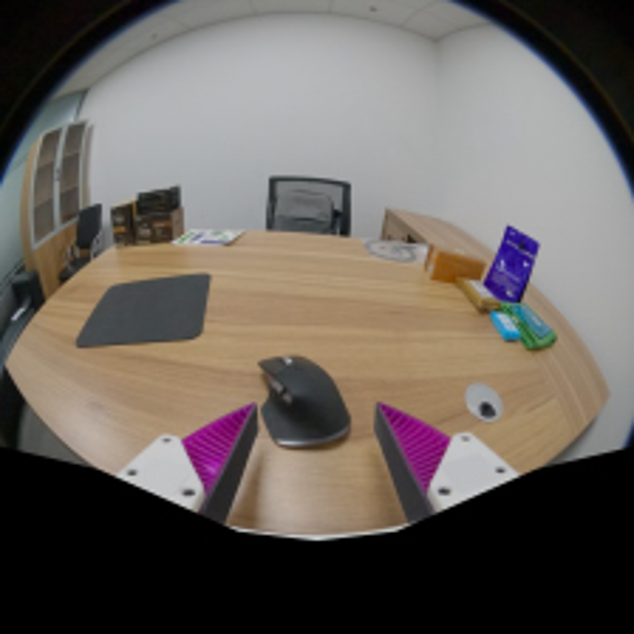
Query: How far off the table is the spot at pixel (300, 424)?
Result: 1.6 centimetres
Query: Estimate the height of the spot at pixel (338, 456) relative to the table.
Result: 0.0 centimetres
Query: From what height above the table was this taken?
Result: 22.6 centimetres
